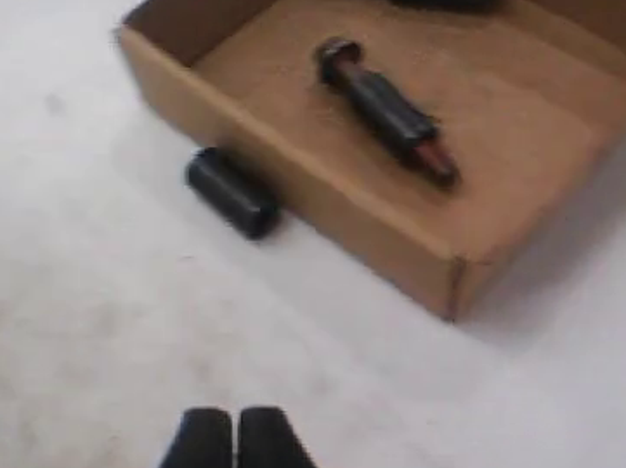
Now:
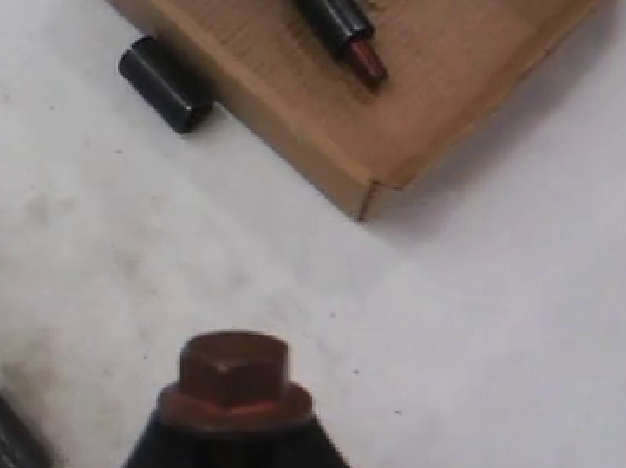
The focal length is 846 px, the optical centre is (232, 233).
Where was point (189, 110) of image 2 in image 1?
[257, 212]
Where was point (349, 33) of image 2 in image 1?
[413, 136]
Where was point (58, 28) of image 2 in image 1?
[128, 150]
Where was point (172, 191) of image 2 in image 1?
[243, 293]
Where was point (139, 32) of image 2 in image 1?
[203, 146]
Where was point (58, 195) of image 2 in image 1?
[127, 300]
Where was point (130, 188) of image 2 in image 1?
[200, 291]
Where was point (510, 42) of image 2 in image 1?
[575, 143]
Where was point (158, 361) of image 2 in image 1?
out of view
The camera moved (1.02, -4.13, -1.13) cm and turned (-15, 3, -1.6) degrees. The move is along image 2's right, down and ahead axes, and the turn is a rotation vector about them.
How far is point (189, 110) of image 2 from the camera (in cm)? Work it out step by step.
In image 1: (257, 212)
Lens distortion: small
With the camera's turn undone = (257, 212) rotated by (15, -3, 1.6) degrees = (216, -16)
Shift in y = -16 - 110 = -126 px
Pixels from centre = -16 - 233 = -249 px
Depth = (focal length * move down - pixels from centre * move ahead) / shift = (846 * (-4.13) - (-249) * (-1.13)) / (-126) = (-3493.98 - 281.37) / (-126) = -3775.35 / (-126) = 30.0 cm
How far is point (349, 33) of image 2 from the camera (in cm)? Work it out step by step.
In image 1: (413, 136)
Lens distortion: small
With the camera's turn undone = (413, 136) rotated by (15, -3, 1.6) degrees = (383, -94)
Shift in y = -94 - 33 = -127 px
Pixels from centre = -94 - 233 = -327 px
Depth = (focal length * move down - pixels from centre * move ahead) / shift = (846 * (-4.13) - (-327) * (-1.13)) / (-127) = (-3493.98 - 369.51) / (-127) = -3863.49 / (-127) = 30.4 cm
